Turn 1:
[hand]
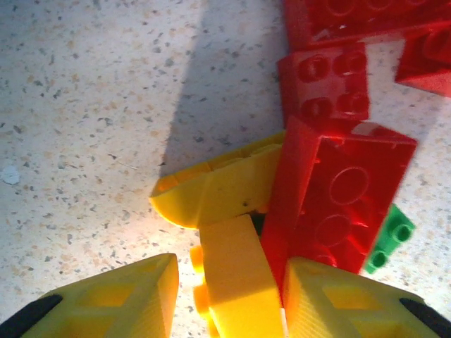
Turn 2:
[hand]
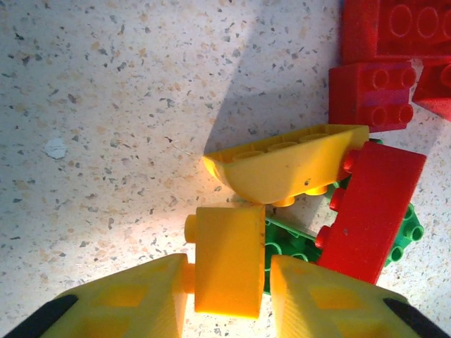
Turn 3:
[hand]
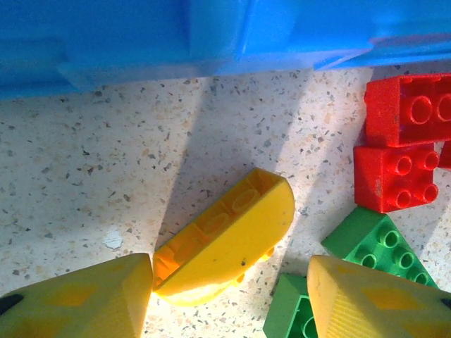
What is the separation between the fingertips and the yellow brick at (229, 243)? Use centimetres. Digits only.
0.9

